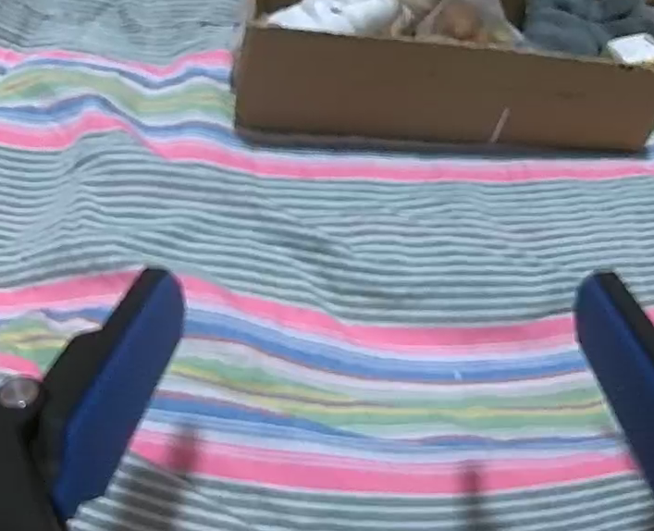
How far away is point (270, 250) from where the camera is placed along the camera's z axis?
24.6 cm

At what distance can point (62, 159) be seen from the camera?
0.26m

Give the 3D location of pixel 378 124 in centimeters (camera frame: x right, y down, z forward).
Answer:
(2.7, -7.4, 29.1)

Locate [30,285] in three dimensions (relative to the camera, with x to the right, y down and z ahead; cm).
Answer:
(-13.2, 1.5, 23.1)

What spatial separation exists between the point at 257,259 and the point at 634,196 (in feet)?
0.70

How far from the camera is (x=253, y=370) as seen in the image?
0.21 metres

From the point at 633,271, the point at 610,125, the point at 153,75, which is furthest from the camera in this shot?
the point at 153,75

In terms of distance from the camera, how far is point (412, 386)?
8.98 inches

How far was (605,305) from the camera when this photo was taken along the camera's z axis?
10.1cm

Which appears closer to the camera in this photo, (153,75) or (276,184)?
(276,184)

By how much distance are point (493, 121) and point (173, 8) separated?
22.6 centimetres

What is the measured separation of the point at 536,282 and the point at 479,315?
0.03m

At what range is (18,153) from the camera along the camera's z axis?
0.27 m

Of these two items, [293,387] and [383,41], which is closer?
[293,387]

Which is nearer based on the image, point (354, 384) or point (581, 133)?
point (354, 384)

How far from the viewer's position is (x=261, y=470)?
6.83 inches

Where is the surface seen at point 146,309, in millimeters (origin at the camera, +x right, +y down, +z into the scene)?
(-34, 9, 105)

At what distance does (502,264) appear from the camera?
25.9cm

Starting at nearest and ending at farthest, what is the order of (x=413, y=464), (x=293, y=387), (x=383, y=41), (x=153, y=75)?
(x=413, y=464) < (x=293, y=387) < (x=383, y=41) < (x=153, y=75)

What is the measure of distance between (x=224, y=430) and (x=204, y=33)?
0.857 ft

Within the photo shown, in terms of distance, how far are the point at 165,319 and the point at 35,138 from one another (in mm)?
217

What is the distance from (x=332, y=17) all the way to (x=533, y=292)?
0.17m

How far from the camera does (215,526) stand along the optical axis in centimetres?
15.1
